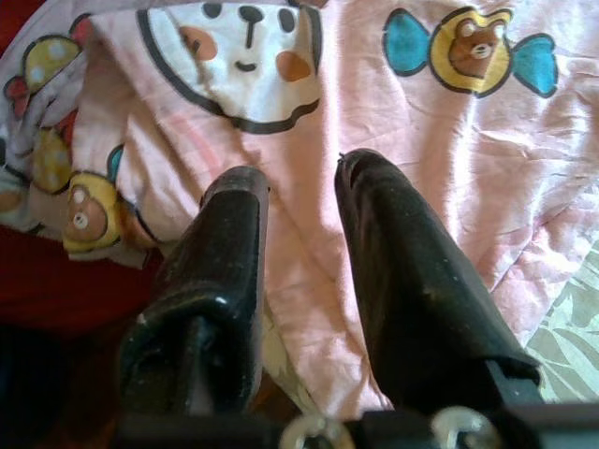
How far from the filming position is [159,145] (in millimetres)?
305

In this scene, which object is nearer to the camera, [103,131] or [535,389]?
[535,389]

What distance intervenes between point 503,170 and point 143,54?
29.1 centimetres

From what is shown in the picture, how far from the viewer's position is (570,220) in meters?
0.278

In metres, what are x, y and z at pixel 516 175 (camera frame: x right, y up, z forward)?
(0.167, 0.035, 0.278)

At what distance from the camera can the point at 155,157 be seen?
0.305 metres

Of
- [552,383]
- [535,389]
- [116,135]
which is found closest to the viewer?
[535,389]

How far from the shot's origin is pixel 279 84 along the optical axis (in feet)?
1.002

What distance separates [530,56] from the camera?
289 millimetres

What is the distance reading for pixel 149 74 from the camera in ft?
0.952

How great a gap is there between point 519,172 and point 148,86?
29.4cm

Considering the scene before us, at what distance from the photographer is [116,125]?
0.310 m

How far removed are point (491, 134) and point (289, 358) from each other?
0.793ft

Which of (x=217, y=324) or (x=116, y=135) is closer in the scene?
(x=217, y=324)

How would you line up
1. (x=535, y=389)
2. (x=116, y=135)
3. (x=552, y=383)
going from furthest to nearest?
(x=116, y=135)
(x=552, y=383)
(x=535, y=389)

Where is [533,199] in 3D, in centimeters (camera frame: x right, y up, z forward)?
(17.7, 1.6, 27.3)

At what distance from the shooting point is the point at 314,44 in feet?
0.999

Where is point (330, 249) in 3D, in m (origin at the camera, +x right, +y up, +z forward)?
(0.026, -0.021, 0.274)

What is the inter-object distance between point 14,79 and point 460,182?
0.424 m

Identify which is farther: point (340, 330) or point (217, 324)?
point (340, 330)

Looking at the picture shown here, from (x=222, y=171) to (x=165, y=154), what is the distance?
4.9 centimetres

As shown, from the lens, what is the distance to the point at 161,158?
305 millimetres

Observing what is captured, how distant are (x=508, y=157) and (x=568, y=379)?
0.165 metres
